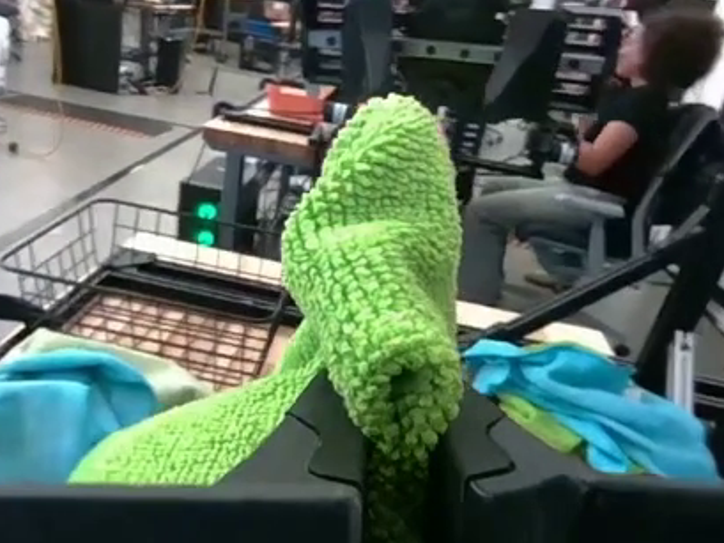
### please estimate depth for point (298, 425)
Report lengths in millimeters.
71

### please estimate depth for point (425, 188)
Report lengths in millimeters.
98

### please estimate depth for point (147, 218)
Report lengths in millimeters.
3089

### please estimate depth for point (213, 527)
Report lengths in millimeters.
34

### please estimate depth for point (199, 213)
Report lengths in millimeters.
2282

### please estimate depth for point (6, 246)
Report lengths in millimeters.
2565

